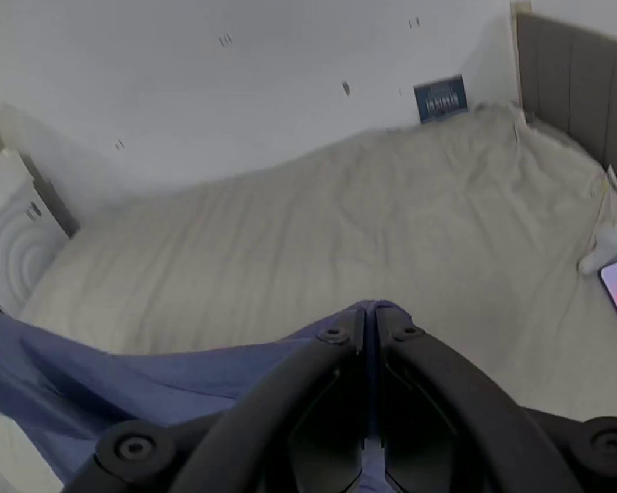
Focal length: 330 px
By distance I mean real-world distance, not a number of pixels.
Report the point-to-point distance between point (142, 108) and point (305, 235). 34.1 inches
What is the depth value of point (305, 235)? 31.1 inches
farther from camera: point (516, 282) or point (515, 72)? point (515, 72)
How far does the camera sit from point (142, 108)? 44.0 inches
What's the camera depth reading for point (138, 143)? 48.1 inches
Using depth, how far is point (516, 282) from point (332, 242)? 15.4 inches
Taking depth into account, what's the distance between point (138, 143) and point (515, 72)? 58.0 inches
